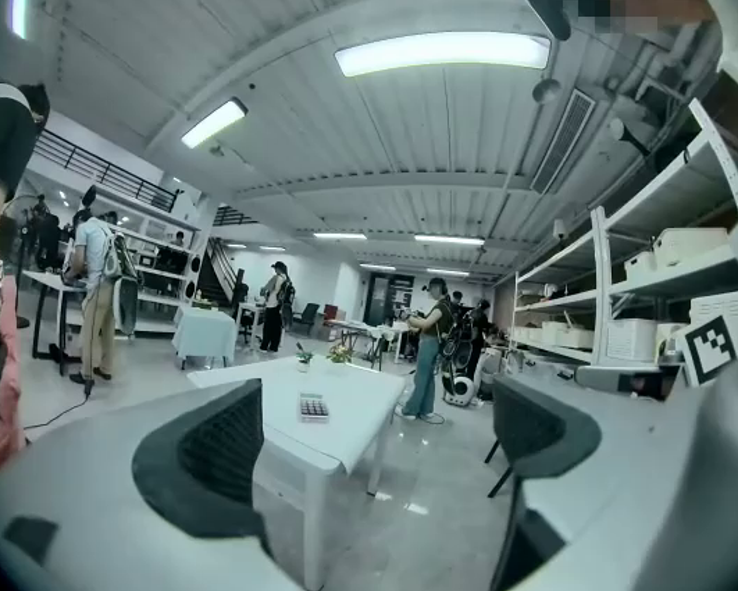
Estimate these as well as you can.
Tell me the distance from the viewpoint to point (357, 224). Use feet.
15
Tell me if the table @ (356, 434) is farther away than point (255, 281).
no
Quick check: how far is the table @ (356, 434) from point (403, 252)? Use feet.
16
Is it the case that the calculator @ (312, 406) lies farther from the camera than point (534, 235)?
no
